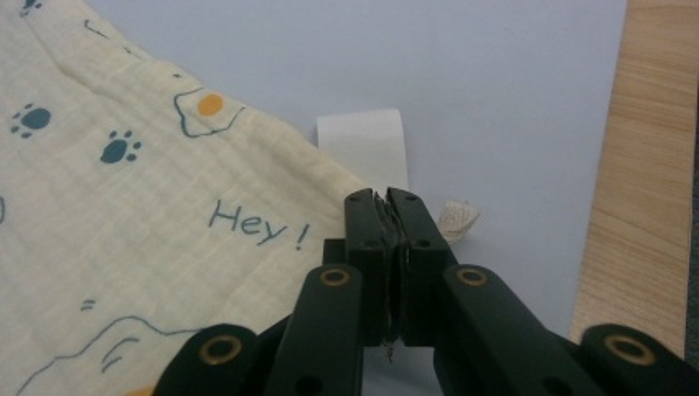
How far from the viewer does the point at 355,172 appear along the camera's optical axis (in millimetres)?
111

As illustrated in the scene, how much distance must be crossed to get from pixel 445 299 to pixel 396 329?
1.9 cm

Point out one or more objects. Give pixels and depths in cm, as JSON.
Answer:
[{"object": "white label", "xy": [363, 144], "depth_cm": 13.1}]

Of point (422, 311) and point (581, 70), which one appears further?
point (581, 70)

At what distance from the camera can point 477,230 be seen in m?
0.115

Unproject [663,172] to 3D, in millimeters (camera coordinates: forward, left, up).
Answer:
(136, -121, 10)

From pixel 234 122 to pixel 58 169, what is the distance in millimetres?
69

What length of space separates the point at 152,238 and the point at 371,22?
5.00 inches

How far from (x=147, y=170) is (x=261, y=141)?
48 millimetres

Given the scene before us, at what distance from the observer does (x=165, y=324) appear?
10.5cm

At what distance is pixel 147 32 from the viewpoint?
16.9 cm

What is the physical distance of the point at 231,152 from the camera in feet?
0.428

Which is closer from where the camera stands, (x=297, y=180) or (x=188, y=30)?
(x=297, y=180)

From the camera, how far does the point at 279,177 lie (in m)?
0.109

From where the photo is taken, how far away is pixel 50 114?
14.8cm

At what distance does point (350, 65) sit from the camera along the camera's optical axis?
0.492 feet

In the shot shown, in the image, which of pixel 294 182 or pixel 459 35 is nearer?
pixel 294 182

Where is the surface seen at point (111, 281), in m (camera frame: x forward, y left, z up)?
(0.114, 0.076, -0.026)
